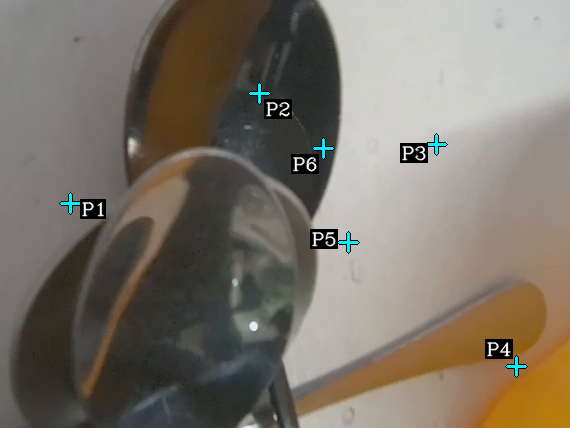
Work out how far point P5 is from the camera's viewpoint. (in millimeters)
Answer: 124
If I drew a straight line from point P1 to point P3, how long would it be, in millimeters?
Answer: 89
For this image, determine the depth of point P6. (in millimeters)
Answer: 103
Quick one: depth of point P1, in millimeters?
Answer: 86
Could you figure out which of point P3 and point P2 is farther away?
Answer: point P3
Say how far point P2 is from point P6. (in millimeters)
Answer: 18
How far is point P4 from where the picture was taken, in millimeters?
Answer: 161
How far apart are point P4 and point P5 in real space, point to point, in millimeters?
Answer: 67
